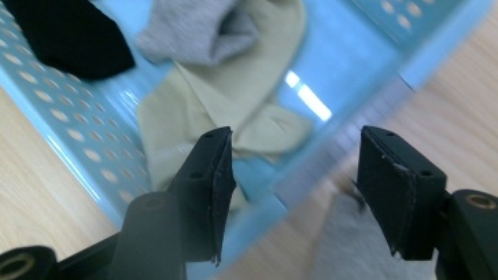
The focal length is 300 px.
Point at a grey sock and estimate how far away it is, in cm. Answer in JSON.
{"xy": [200, 32], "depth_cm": 18.2}
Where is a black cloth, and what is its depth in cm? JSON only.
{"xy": [74, 39], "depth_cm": 21.6}
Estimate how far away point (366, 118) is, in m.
0.137
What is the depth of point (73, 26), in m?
0.220
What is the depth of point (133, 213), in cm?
6.5
